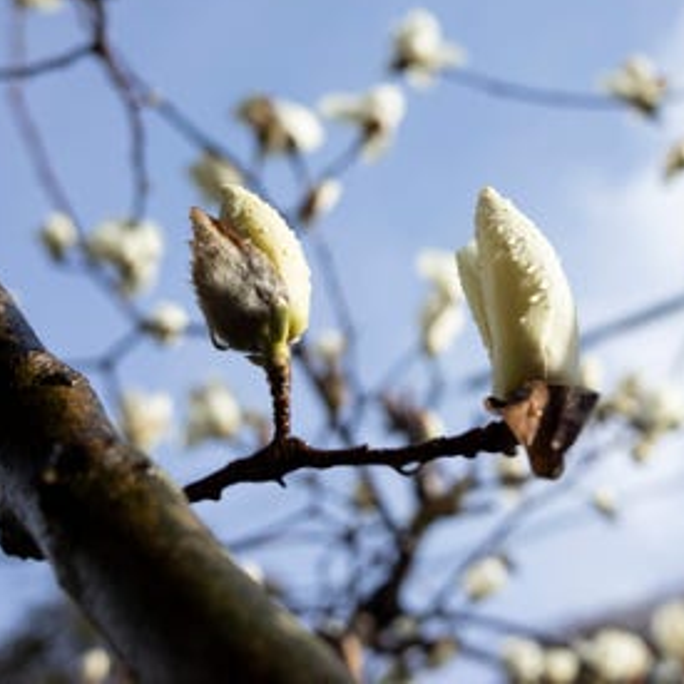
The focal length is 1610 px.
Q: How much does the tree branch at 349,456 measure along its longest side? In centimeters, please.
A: Probably 7.0 cm.
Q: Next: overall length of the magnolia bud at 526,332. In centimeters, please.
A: 6.2 cm or so.
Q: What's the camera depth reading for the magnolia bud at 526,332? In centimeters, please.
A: The depth is 33.9 cm.
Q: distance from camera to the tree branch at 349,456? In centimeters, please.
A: It's 33.6 cm away.
